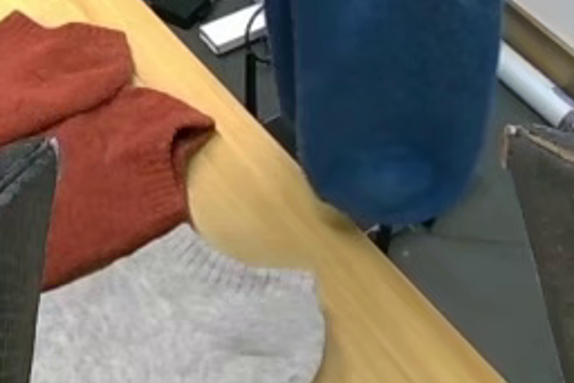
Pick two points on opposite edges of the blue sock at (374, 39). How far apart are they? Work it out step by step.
Real size ≈ 9.0 cm
Edge pixels: (273, 55), (501, 20)
Apparent size = √((501 - 273)² + (55 - 20)²) = 231 px
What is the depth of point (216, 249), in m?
0.368
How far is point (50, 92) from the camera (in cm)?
42.3
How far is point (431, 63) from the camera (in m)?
0.307
